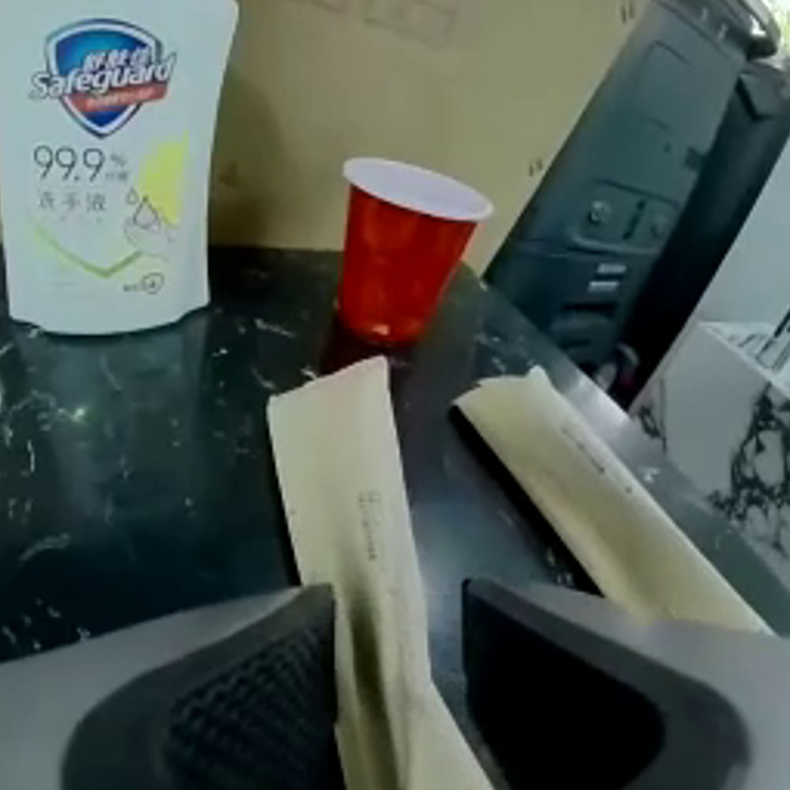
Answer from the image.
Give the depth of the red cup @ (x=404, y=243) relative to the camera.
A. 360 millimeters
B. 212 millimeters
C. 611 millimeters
B. 212 millimeters
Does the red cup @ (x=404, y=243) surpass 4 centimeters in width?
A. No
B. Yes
B. Yes
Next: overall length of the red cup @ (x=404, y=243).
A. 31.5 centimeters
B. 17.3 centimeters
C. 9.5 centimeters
C. 9.5 centimeters
